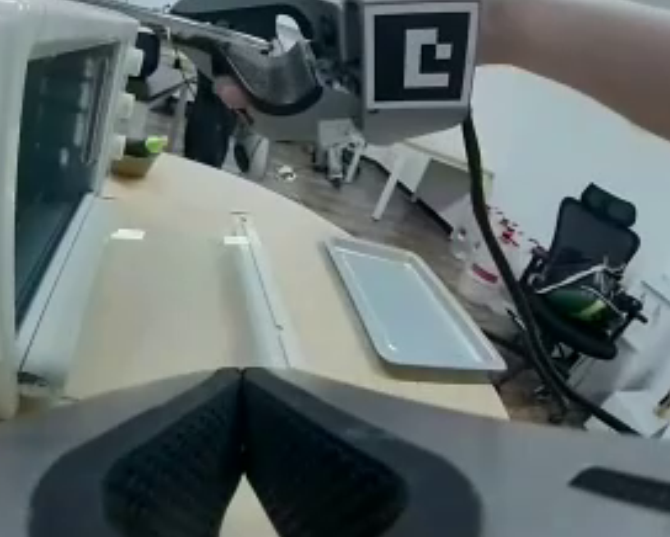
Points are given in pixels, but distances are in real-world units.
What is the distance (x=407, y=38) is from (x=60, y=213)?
1.394 ft

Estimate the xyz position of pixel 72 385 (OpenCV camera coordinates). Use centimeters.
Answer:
(-19.4, 10.0, 24.2)

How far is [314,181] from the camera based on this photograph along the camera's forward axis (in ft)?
12.422

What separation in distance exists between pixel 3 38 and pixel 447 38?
0.179 m

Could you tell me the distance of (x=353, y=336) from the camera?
0.472 m

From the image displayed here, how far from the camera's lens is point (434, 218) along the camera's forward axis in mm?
4095

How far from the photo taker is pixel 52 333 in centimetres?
24.1

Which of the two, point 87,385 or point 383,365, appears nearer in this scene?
point 87,385

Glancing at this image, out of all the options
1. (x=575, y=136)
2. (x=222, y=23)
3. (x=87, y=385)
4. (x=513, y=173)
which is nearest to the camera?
(x=222, y=23)

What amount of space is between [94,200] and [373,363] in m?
0.408

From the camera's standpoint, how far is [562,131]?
2.737 meters

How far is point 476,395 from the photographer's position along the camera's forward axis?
1.559 ft

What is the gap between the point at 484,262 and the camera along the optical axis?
104.68 inches

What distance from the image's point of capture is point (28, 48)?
92 millimetres

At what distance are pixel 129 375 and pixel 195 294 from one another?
0.144 meters

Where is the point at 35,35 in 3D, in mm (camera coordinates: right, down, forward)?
(-114, -89, 95)

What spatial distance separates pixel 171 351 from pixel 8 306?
187 mm

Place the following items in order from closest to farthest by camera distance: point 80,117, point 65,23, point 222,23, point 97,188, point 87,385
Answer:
1. point 65,23
2. point 222,23
3. point 87,385
4. point 80,117
5. point 97,188

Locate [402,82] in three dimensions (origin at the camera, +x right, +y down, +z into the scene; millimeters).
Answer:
(35, -85, 163)

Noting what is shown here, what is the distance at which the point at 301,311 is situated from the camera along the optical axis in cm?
47.3

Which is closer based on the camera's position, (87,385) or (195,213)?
(87,385)

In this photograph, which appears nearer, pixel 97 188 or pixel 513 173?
pixel 97 188

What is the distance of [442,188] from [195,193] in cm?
368.4
